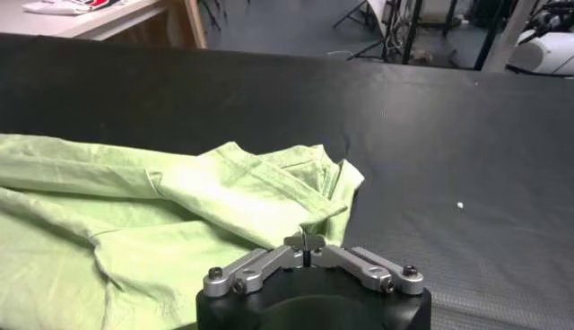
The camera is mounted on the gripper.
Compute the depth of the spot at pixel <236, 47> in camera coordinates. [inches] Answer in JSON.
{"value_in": 111.2}
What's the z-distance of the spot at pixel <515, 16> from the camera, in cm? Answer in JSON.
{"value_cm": 126.2}
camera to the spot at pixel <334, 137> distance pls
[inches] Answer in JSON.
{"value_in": 14.7}
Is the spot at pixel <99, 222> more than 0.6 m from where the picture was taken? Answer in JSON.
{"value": false}
